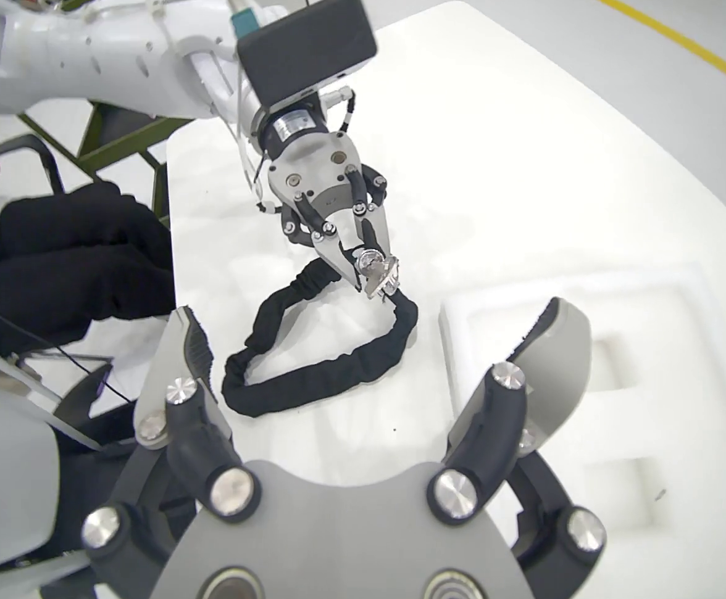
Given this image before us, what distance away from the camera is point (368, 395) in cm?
27.9

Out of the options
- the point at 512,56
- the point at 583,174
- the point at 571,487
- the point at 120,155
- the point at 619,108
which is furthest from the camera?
the point at 619,108

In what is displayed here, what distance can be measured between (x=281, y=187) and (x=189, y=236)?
258 millimetres

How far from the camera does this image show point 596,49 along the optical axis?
1250mm

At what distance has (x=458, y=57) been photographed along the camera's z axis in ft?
1.39

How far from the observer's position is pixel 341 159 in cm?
22.5

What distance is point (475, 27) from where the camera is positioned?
1.450 ft

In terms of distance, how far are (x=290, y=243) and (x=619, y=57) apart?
1830 millimetres

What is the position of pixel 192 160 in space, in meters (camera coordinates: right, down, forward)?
(-0.282, -0.227, 0.463)

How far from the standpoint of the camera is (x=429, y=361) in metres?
0.28

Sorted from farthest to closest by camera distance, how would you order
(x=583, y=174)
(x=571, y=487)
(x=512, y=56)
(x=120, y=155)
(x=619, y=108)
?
(x=619, y=108) → (x=120, y=155) → (x=512, y=56) → (x=583, y=174) → (x=571, y=487)

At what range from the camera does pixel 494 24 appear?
438 mm

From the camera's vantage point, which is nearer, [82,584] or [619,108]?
[82,584]

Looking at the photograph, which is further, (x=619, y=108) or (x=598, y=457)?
(x=619, y=108)

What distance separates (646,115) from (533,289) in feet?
4.84

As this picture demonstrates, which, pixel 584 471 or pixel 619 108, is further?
pixel 619 108

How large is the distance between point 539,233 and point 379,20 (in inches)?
83.97

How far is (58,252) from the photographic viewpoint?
53.3 centimetres

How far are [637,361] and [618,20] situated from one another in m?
2.11

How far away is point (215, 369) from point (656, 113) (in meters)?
1.73

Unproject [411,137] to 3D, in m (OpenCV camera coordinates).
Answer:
(0.061, -0.213, 0.383)

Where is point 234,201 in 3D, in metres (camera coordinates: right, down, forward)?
(-0.186, -0.137, 0.408)

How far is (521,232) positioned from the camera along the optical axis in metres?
0.30
